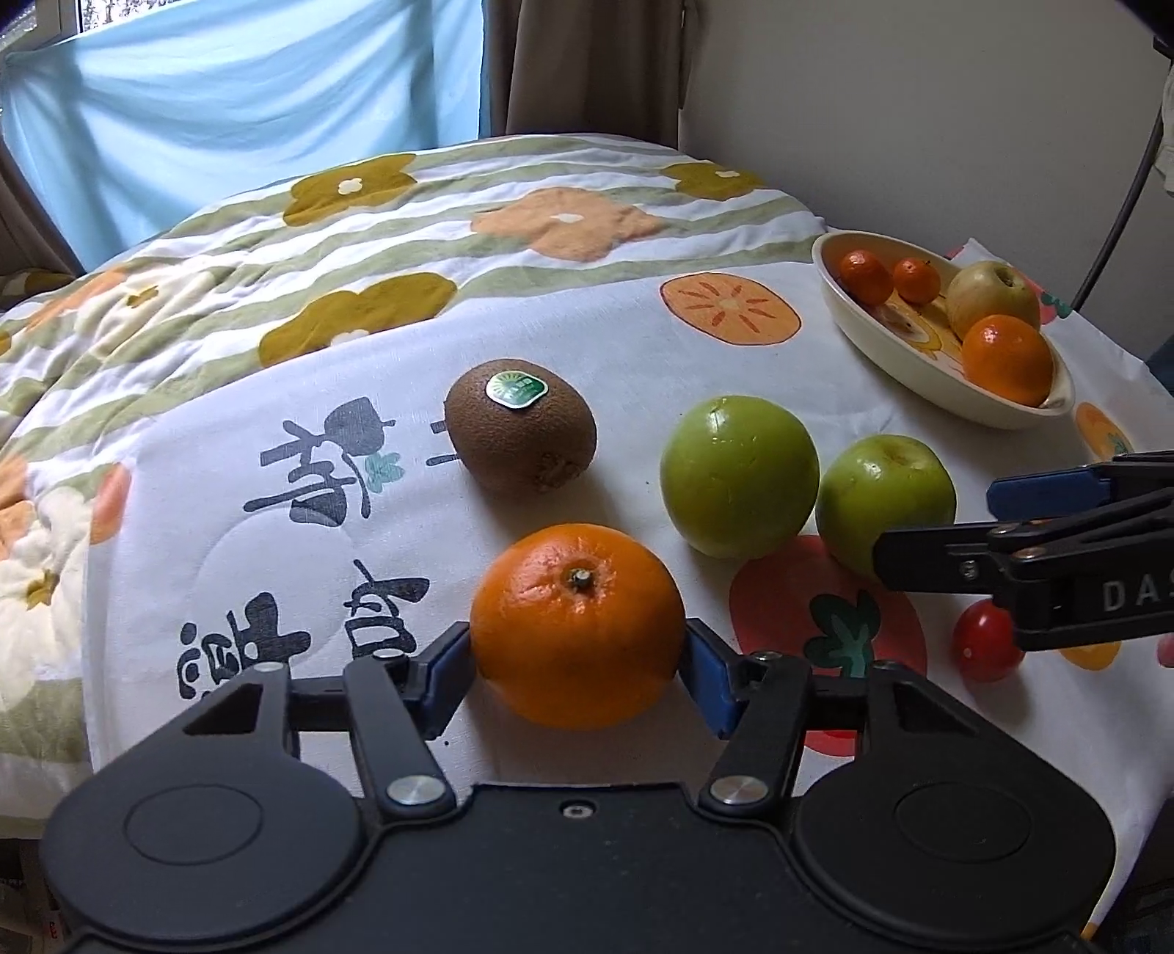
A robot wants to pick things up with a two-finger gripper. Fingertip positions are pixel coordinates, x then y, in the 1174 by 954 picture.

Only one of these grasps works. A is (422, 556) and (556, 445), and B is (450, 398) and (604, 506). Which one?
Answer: B

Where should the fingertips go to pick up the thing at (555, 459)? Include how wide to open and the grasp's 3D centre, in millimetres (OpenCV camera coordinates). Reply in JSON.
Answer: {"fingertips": [[419, 433], [619, 429]], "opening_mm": 79, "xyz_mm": [-23, -31, 210]}

